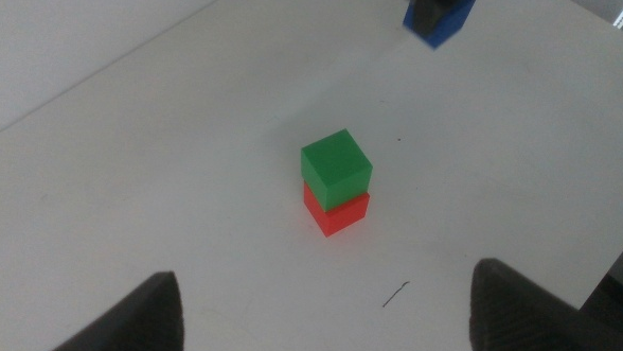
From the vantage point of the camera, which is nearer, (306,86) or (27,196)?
(27,196)

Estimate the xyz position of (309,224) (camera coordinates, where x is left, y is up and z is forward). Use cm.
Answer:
(0.2, -5.4, 52.8)

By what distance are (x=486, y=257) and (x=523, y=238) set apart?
0.048 meters

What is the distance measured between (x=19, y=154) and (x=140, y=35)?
21.0cm

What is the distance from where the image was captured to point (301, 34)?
70.8 centimetres

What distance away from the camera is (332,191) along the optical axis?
43.0 cm

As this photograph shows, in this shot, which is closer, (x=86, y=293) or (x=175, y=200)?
(x=86, y=293)

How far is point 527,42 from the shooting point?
66.9 centimetres

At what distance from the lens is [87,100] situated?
643mm

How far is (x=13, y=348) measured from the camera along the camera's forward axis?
1.528ft

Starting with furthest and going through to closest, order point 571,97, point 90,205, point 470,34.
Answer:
point 470,34, point 571,97, point 90,205

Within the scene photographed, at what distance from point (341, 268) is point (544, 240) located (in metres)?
0.217

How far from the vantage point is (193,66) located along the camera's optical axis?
0.677 metres

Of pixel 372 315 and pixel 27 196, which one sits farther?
pixel 27 196

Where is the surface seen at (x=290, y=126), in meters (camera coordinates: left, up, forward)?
(0.026, 0.062, 0.612)

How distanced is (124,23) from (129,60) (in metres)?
0.084

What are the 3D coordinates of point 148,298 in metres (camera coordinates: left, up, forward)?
(0.034, -0.026, 0.101)

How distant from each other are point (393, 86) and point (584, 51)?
0.266m

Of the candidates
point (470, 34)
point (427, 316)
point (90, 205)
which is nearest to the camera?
point (427, 316)

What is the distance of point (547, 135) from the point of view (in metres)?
0.580

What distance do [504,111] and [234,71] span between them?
36.1 centimetres

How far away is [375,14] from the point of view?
0.725m

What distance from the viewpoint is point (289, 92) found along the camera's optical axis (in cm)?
64.6
